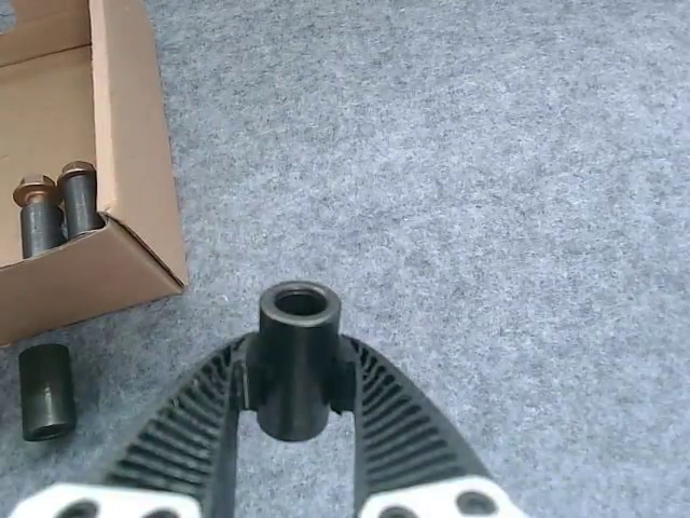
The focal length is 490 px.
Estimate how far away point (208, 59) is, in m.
0.300
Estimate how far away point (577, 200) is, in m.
0.226
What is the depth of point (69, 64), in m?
0.307
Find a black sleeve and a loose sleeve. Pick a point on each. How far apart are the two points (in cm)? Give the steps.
Black sleeve: at (297, 357), depth ~ 11.1 cm
Loose sleeve: at (46, 390), depth ~ 19.4 cm
Gap in the image plane ~ 11.3 cm
Depth gap = 19.4 - 11.1 = 8.3 cm
Total distance = sqrt(gap in the image plane**2 + depth gap**2) = sqrt(11.3**2 + 8.3**2) = 14.0 cm
